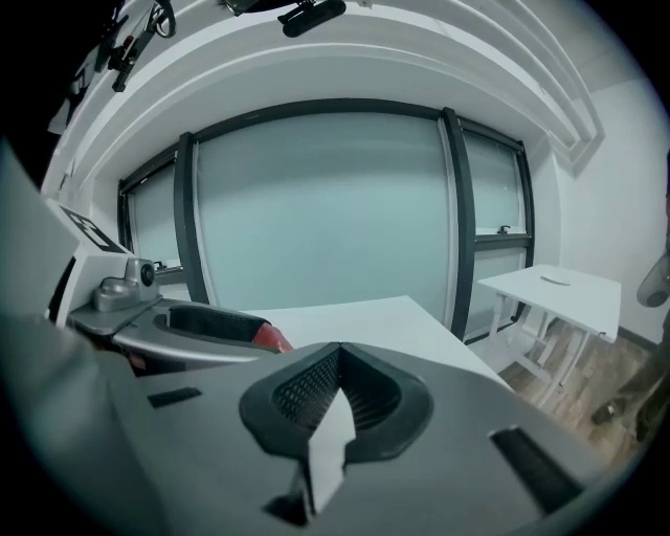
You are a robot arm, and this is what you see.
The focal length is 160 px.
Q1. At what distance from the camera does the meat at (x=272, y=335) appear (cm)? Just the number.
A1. 12.1

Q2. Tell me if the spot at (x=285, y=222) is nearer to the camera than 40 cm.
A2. Nope

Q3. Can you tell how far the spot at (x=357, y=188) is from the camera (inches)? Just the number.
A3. 31.1

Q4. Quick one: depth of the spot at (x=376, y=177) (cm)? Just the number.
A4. 78.1

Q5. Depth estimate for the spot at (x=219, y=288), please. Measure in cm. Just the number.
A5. 85.4

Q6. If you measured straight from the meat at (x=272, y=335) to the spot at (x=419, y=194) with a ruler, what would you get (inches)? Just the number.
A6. 38.9

